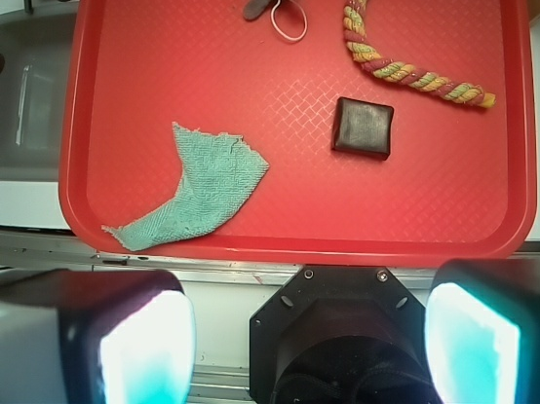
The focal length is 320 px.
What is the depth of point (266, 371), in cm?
24.0
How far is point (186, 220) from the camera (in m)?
0.272
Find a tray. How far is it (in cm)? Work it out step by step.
Pixel: (168, 53)
Endpoints: (66, 101), (532, 101)
Span in pixels = 532 − 66 = 466 px
True span ≈ 41.4 cm
Distance from the camera = focal length × true span ÷ span in pixels = 320 × 41.4 ÷ 466 = 28.4 cm
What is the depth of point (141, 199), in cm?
28.6
